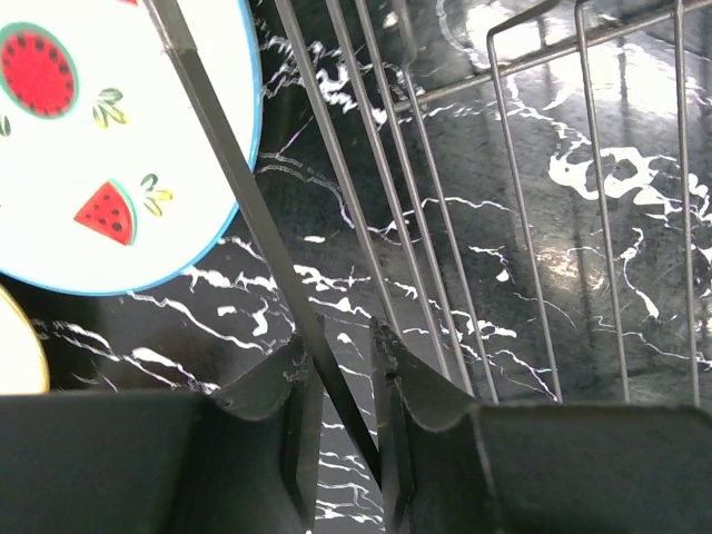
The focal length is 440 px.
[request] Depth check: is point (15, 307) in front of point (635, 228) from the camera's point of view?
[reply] no
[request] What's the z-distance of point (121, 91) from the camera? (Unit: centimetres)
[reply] 19.2 cm
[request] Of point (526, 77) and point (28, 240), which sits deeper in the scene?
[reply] point (28, 240)
